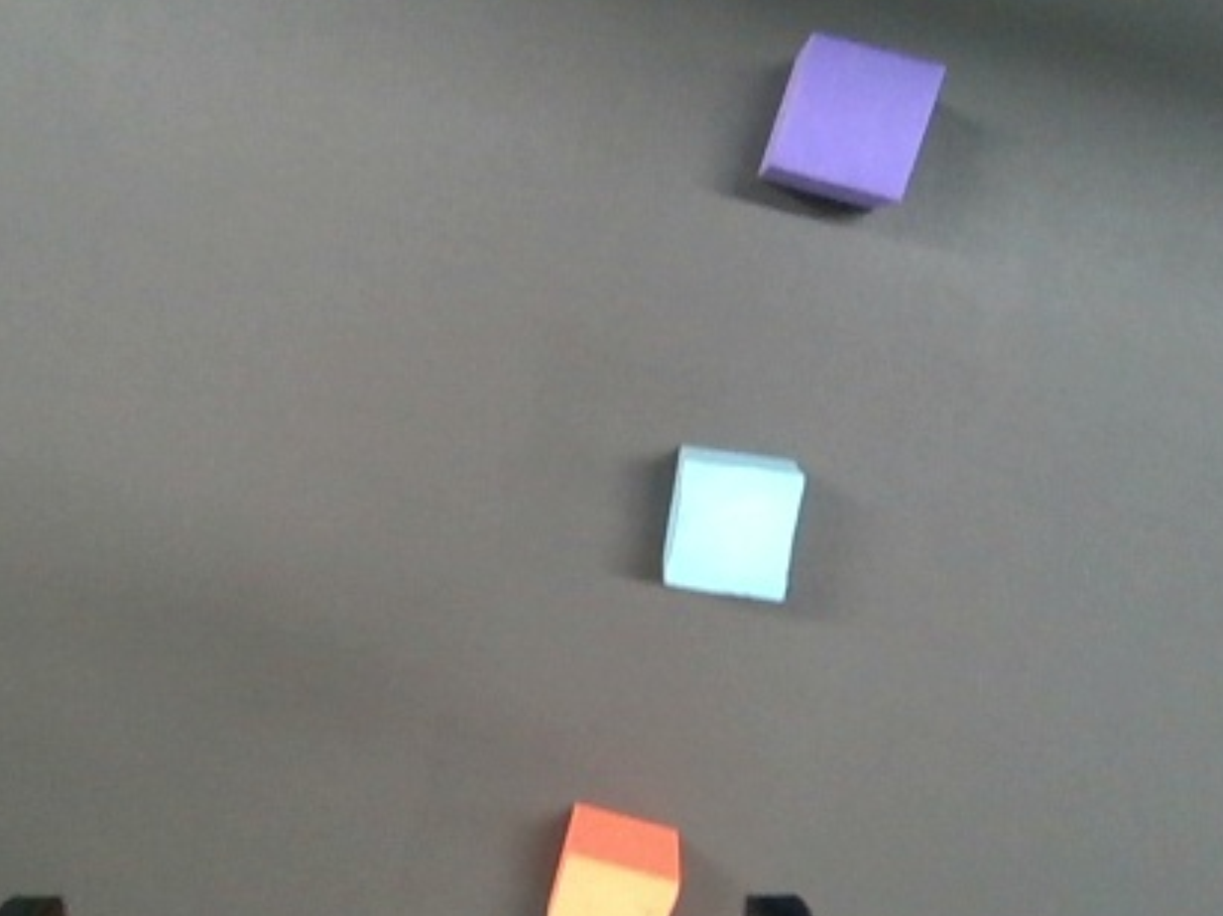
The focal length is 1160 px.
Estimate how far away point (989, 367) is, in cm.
58.6
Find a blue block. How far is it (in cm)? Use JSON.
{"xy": [730, 521], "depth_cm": 56.7}
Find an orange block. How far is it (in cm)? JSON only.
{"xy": [617, 896], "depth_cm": 60.4}
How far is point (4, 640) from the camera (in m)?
0.693
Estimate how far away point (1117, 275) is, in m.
0.569
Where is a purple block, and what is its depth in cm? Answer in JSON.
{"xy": [849, 120], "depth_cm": 52.2}
